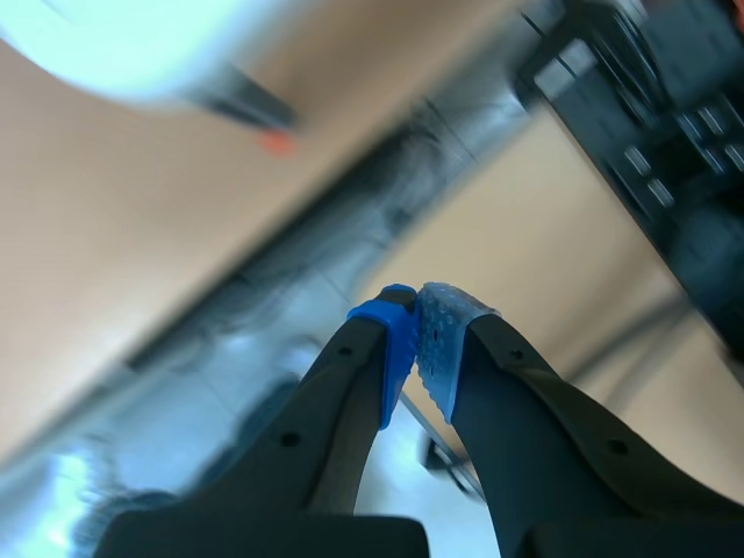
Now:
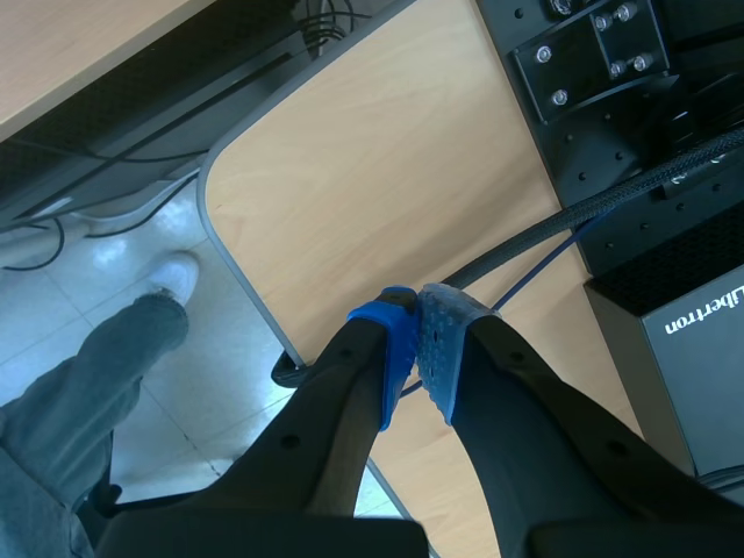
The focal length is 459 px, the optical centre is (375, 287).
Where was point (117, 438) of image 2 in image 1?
hidden
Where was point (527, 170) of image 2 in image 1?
[639, 258]
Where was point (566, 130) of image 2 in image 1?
[673, 216]
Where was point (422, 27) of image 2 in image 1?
[525, 158]
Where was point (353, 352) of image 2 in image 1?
on the gripper
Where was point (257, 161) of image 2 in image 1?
hidden
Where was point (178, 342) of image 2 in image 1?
hidden
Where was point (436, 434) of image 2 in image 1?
hidden
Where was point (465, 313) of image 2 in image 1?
on the gripper
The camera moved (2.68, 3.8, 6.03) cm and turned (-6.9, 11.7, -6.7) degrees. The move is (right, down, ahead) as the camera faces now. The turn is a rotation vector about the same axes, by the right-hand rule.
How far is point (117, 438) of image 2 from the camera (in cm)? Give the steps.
In image 1: hidden, so can't triangulate
Depth ≈ 115.2 cm
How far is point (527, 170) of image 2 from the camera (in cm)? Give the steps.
In image 1: (639, 258)
Lens distortion: small
Without the rotation = (639, 258) rotated by (6.9, -11.7, 6.7) degrees = (533, 230)
Disparity in y = 230 - 170 = 60 px
Pixels from centre = 230 - 287 = -57 px
Depth = (focal length * move down - pixels from centre * move ahead) / disparity = (459 * 3.8 - (-57) * 6.03) / 60 = (1744.2 - (-343.71)) / 60 = 2087.91 / 60 = 34.8 cm
